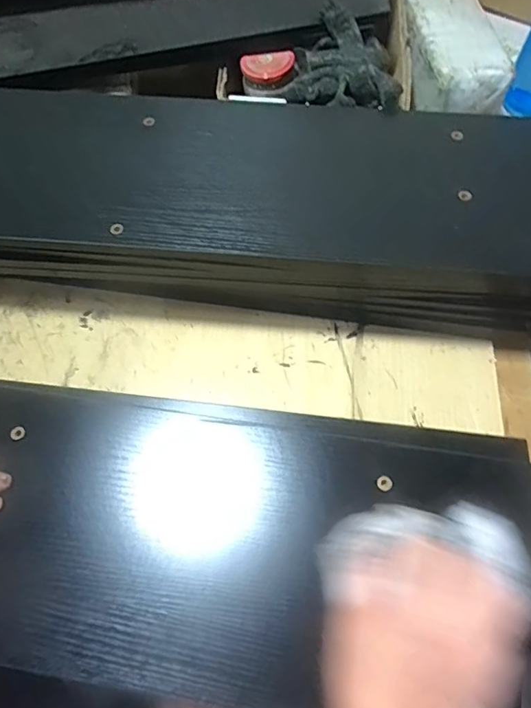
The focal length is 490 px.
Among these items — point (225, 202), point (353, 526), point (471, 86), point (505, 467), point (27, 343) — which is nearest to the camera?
point (353, 526)

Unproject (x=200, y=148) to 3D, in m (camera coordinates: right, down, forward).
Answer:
(-0.068, -0.216, 0.509)

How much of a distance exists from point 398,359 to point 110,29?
55.1 cm

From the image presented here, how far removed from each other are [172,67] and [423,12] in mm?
345

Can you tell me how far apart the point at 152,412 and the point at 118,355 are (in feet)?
0.368

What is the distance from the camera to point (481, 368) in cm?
52.4

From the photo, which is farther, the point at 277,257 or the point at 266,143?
the point at 266,143

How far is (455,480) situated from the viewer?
415mm

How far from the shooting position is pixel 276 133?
525 mm

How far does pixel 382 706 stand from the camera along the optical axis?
0.274 meters

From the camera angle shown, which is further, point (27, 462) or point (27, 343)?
point (27, 343)

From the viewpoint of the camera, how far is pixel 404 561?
319mm

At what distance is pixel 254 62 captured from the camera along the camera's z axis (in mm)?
584

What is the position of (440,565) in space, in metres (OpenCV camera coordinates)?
(0.111, 0.134, 0.309)

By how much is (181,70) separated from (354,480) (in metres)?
0.551

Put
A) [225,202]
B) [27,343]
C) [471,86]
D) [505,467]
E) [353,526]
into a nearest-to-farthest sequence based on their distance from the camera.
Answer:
[353,526]
[505,467]
[225,202]
[27,343]
[471,86]

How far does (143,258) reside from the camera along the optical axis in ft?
1.578

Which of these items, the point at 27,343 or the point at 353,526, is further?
the point at 27,343

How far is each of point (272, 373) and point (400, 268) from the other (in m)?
0.169

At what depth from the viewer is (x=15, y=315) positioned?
0.557 m

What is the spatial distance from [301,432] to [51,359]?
28.9cm

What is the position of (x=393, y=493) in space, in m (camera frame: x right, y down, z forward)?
(0.110, 0.119, 0.415)

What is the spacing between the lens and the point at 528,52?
68.1 centimetres
